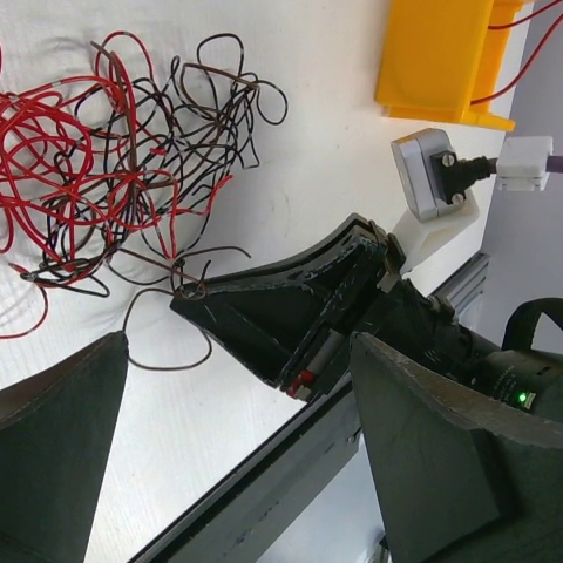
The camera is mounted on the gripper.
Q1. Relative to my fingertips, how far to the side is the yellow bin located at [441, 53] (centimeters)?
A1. 14.9 cm right

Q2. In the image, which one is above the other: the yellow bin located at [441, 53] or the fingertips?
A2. the yellow bin located at [441, 53]

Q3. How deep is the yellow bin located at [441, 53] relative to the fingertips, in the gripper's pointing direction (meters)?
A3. ~0.268 m

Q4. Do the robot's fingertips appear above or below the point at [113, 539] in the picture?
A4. above

